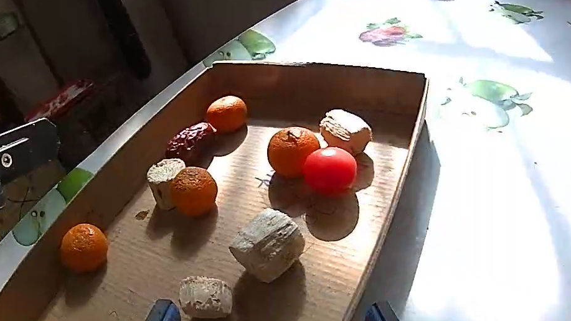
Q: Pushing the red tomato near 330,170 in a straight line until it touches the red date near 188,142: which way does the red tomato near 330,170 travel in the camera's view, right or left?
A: Left.
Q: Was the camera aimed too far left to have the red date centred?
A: No.
